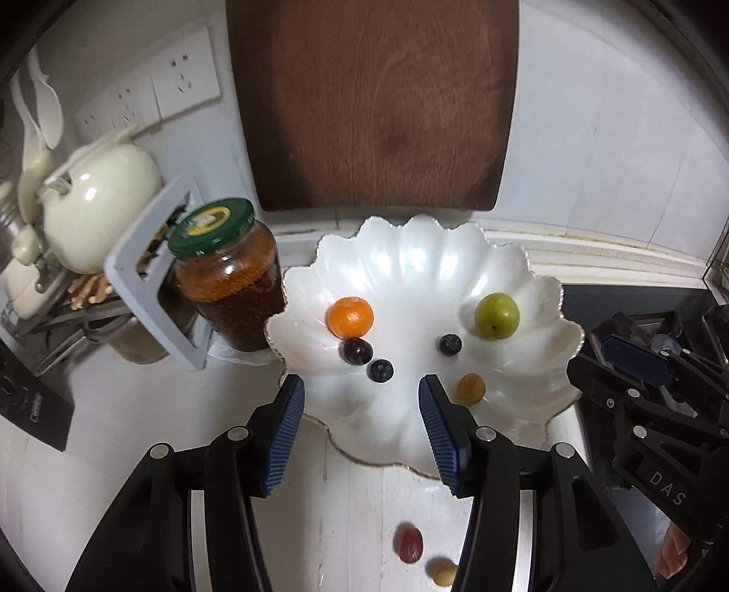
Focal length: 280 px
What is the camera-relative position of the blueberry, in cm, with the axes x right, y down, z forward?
(1.8, 5.6, 24.9)
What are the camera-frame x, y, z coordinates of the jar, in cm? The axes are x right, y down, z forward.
(-10.7, -2.6, 21.1)
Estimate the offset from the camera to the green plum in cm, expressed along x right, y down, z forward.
(13.1, 0.6, 24.8)
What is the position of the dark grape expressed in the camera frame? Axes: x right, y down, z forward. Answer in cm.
(-0.3, 3.9, 25.3)
